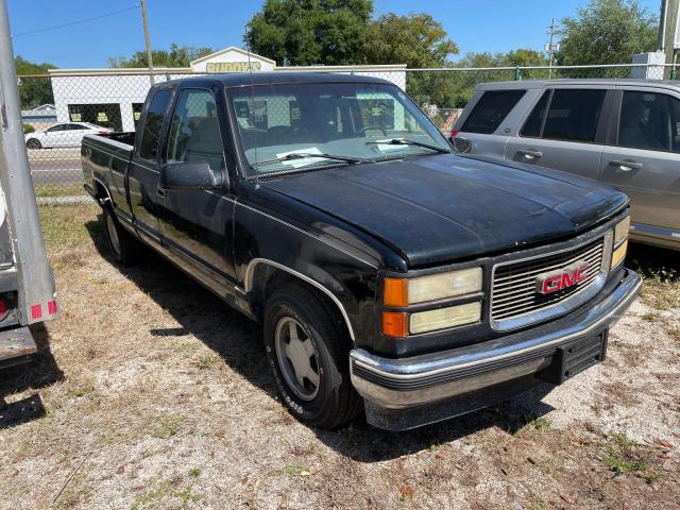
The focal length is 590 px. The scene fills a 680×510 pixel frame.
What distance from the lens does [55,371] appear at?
404cm

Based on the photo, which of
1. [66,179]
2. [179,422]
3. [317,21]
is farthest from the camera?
[317,21]

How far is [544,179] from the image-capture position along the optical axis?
342 centimetres

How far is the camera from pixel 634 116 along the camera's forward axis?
5512mm

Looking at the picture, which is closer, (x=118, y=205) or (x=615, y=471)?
(x=615, y=471)

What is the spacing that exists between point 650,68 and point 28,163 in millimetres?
11039

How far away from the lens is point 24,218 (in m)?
3.27

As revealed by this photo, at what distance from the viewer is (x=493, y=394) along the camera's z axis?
282cm

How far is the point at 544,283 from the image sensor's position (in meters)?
2.76

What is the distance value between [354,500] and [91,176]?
5.26 metres

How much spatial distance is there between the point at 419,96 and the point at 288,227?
20.8 m

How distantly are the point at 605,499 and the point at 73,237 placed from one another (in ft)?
23.0

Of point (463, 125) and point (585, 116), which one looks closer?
point (585, 116)

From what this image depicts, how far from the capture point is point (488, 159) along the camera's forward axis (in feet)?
12.9

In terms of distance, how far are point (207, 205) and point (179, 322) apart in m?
1.50

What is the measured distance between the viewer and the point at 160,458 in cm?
305

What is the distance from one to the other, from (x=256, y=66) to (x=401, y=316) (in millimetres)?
36072

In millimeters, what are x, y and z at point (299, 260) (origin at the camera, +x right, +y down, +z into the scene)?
(-203, 29, 2898)

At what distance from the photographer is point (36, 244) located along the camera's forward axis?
10.9 feet

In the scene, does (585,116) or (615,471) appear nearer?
(615,471)

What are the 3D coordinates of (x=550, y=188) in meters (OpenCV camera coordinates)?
(1.16, -0.36, 3.21)

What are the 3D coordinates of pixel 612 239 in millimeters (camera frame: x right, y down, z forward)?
(1516, -86, 3256)

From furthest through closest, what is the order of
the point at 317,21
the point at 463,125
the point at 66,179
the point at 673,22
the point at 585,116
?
the point at 317,21, the point at 66,179, the point at 673,22, the point at 463,125, the point at 585,116
